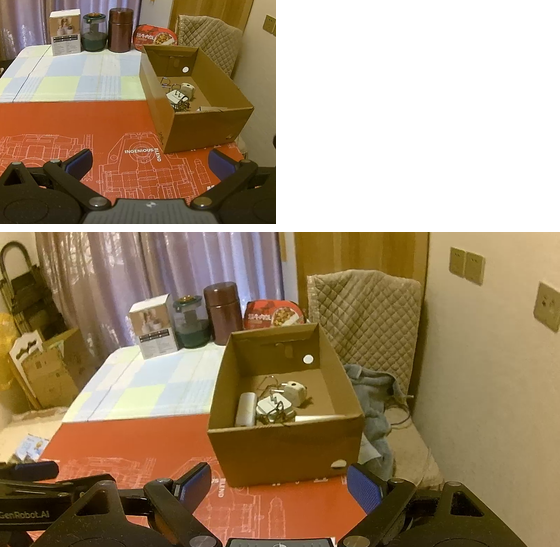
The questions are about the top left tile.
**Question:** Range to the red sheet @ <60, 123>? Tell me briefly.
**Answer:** Depth: 0.459 m.

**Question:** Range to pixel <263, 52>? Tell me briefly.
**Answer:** Depth: 0.788 m.

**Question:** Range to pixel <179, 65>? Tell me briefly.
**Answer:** Depth: 0.647 m.

